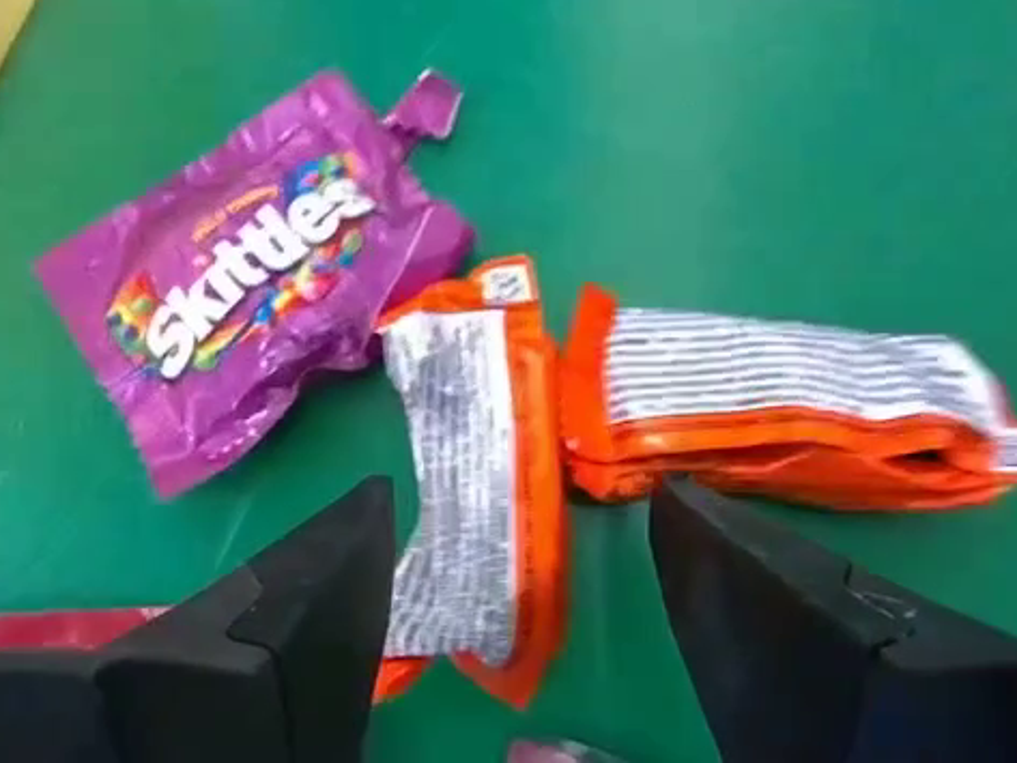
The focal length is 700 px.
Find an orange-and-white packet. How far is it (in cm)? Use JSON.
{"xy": [467, 506], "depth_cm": 11.9}
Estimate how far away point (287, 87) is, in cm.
16.7
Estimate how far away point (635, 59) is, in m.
0.16
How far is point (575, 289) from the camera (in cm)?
14.7
